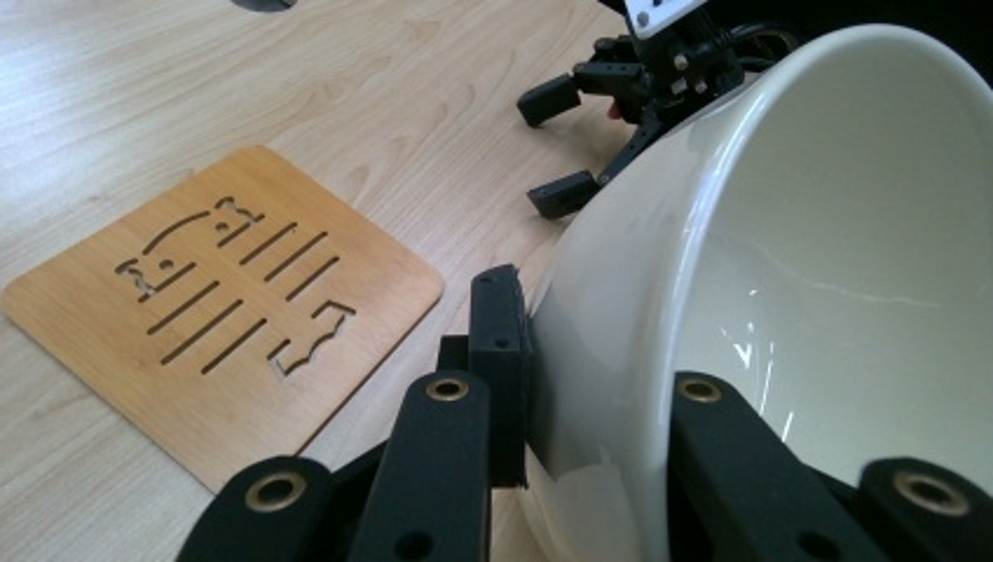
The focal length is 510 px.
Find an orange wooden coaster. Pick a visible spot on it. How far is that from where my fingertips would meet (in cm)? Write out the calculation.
Where the fingertips would meet: pixel (539, 315), depth ≈ 11.4 cm
Orange wooden coaster: pixel (228, 307), depth ≈ 23.1 cm
Ahead = object depth − fingertip depth = 23.1 − 11.4 = 11.7 cm
Right of the fingertips ≈ -13.2 cm
Down from the fingertips ≈ 0.5 cm
Total distance = √(ahead² + right² + down²) = √(11.7² + (-13.2)² + 0.5²) = 17.6 cm
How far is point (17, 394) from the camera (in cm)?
19.5
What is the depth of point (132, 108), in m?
0.282
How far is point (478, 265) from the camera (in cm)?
28.4
